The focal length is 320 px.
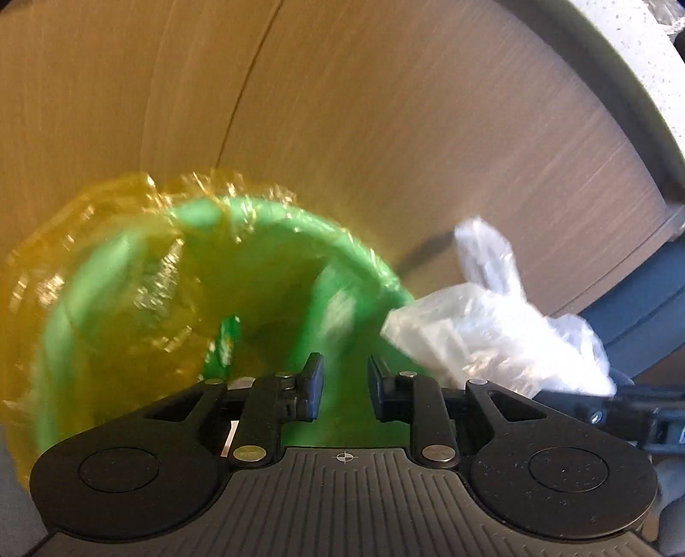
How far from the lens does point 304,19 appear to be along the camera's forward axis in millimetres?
141

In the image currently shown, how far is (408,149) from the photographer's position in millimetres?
189

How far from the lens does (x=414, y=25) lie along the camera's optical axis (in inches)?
5.19

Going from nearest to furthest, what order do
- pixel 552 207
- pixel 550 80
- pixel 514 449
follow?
1. pixel 514 449
2. pixel 550 80
3. pixel 552 207

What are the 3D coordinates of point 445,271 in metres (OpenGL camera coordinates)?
(0.081, 0.008, -0.244)

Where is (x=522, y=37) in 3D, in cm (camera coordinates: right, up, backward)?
(10.0, 13.5, -11.7)

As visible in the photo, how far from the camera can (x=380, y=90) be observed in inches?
6.54

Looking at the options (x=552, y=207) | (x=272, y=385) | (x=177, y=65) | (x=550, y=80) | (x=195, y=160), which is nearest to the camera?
(x=272, y=385)

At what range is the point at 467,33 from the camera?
0.127 metres

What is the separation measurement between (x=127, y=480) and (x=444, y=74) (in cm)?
21.5

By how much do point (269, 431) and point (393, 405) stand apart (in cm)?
4.4

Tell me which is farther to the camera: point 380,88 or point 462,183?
point 462,183

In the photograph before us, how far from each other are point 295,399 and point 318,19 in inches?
7.65

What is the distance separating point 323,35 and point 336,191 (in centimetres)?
10.9

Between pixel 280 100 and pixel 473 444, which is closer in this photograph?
pixel 473 444

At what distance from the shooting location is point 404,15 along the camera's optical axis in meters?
0.128

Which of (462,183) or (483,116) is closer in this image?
(483,116)

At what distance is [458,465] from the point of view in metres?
0.057

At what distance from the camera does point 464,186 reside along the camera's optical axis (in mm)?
195

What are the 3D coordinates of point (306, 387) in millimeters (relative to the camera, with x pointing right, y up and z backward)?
(-12, -35, -102)

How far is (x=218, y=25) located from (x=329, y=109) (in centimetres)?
9.8

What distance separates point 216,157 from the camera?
21.9cm

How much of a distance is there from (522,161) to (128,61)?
0.255m
